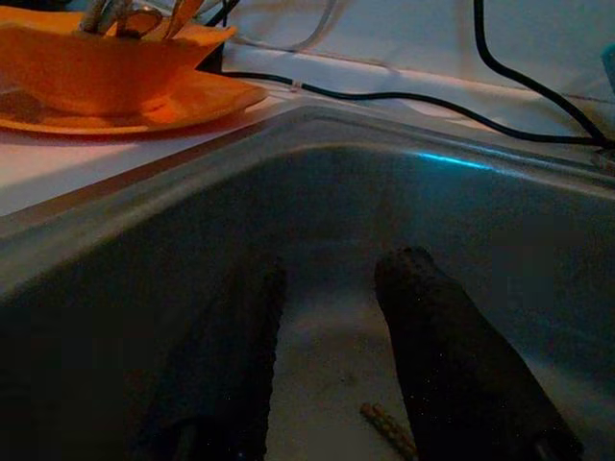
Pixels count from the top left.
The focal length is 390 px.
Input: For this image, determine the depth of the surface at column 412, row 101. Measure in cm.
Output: 36.3 cm
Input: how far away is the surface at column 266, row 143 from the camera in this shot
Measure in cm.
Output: 27.1 cm
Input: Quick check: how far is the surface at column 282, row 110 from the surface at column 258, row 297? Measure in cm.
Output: 27.8 cm
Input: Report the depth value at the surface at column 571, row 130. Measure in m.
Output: 0.311 m
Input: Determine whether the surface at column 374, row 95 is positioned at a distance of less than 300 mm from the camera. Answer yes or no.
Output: no
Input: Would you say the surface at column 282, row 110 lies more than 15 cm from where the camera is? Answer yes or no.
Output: yes
